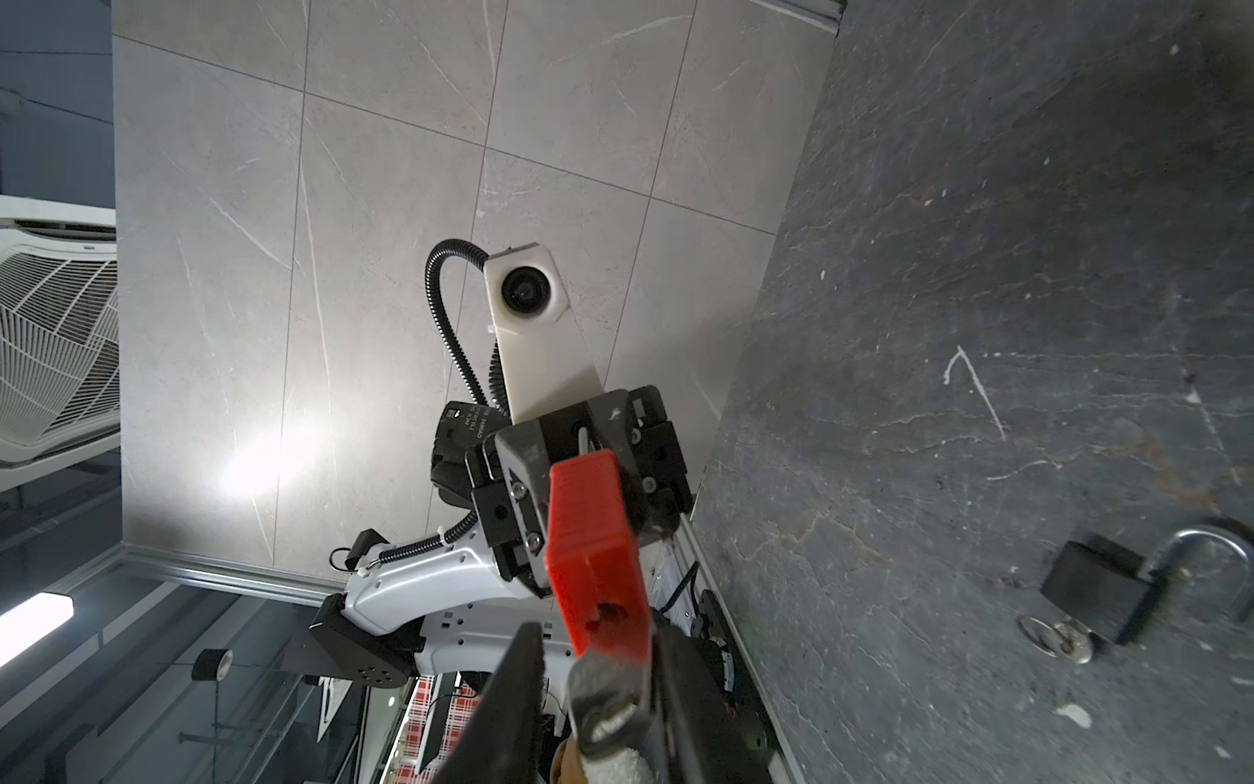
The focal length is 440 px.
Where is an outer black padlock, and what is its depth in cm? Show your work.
Pixel: (1091, 589)
Endpoints: (1082, 623), (1114, 564)
Span in pixels = √((1114 − 1082)² + (623 − 564)²) = 67 px
Real span ≈ 2.9 cm
Distance from the camera = focal length × real span / span in pixels = 440 × 2.9 / 67 = 19.0 cm
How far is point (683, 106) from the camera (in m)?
0.64
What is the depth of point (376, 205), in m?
0.65
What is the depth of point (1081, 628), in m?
0.20
